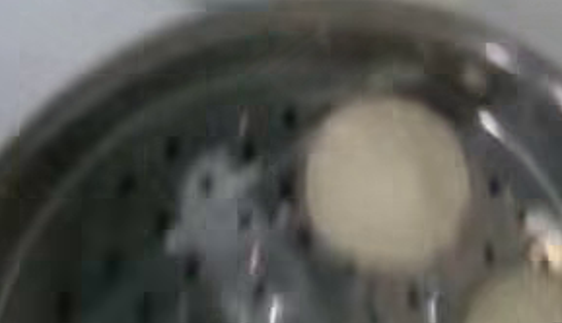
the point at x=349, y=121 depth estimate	28.2 cm
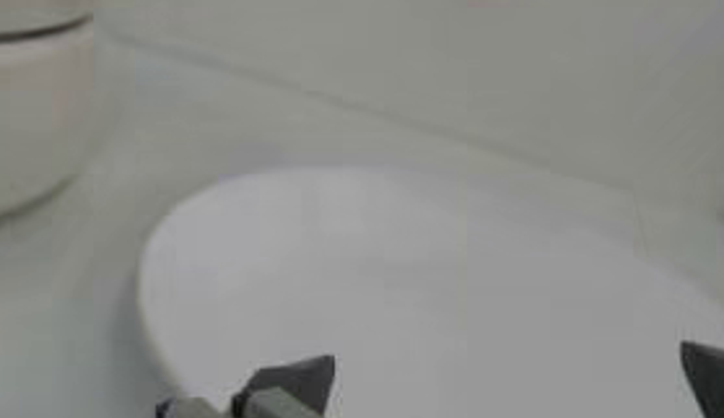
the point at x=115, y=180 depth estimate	48.6 cm
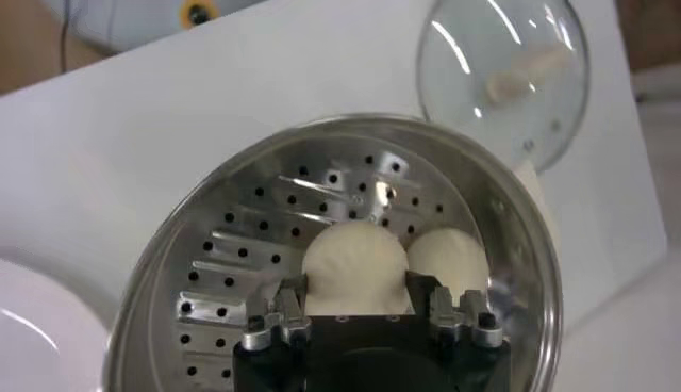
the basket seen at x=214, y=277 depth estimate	25.2 cm
